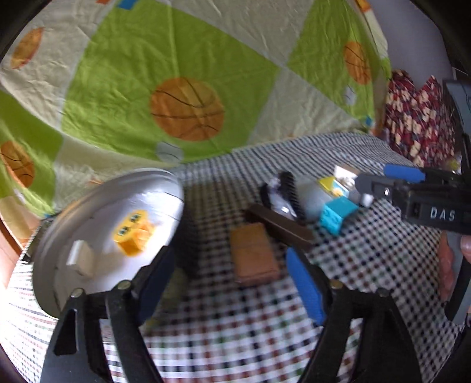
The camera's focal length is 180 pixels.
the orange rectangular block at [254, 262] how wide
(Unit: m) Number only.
0.042
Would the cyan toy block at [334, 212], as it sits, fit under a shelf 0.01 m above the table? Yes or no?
No.
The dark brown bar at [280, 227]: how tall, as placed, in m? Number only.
0.024
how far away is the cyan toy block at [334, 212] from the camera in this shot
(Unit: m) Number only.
0.187
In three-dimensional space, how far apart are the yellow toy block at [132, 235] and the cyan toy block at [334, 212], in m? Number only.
0.246
